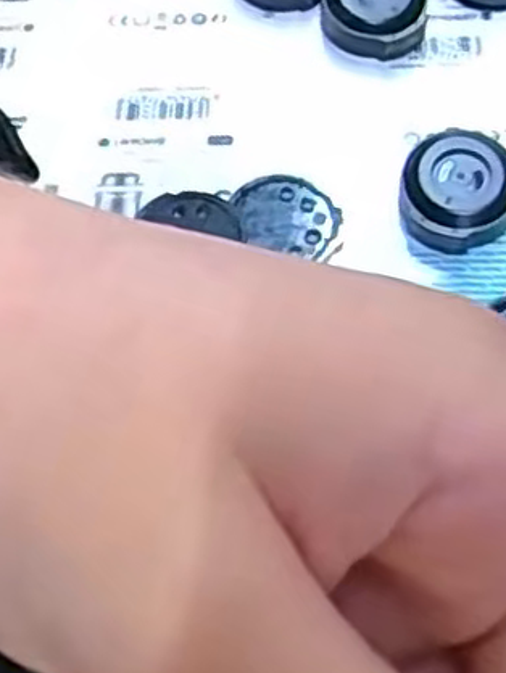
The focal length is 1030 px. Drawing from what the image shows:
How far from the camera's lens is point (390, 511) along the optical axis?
104mm

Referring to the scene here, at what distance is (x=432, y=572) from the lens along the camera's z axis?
0.109m

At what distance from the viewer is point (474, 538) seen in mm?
104

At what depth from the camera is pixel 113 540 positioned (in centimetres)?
9.3

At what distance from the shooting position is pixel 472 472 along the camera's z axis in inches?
3.88

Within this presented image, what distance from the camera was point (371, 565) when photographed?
4.36 inches

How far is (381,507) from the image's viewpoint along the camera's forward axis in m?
0.103
